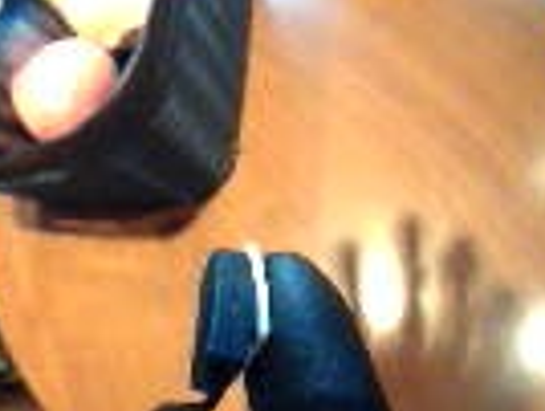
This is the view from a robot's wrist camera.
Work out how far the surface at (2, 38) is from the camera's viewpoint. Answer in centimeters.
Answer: 28.5
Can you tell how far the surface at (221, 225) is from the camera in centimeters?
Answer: 24.2
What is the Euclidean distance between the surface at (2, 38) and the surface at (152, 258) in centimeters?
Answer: 35.3
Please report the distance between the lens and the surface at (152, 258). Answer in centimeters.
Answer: 24.8
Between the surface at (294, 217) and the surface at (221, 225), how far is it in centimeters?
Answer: 5.3
